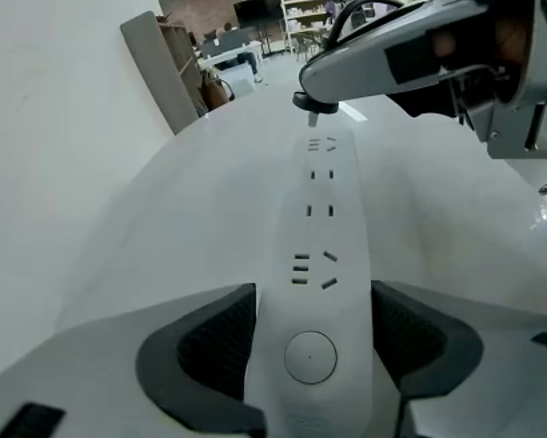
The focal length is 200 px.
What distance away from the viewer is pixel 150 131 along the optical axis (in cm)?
63.4

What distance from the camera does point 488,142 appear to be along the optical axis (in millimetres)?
74

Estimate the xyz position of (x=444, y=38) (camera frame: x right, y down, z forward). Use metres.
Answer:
(0.067, -0.071, 0.041)

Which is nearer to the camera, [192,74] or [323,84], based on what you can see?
[323,84]

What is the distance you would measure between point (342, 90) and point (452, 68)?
0.184 feet

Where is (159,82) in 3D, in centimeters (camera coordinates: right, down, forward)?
(-48.9, -52.6, 66.4)

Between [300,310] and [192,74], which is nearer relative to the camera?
[300,310]

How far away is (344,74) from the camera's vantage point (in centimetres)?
7.8

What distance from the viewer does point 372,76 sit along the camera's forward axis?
0.07 metres

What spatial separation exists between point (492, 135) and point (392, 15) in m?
0.10

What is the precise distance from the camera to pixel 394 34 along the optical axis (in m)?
0.05

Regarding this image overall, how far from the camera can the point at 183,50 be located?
83.2 cm

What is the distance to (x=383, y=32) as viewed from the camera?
0.05m

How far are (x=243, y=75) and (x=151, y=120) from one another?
286.4cm

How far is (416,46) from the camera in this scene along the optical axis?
49 mm

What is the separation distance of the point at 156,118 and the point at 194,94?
26.2 centimetres
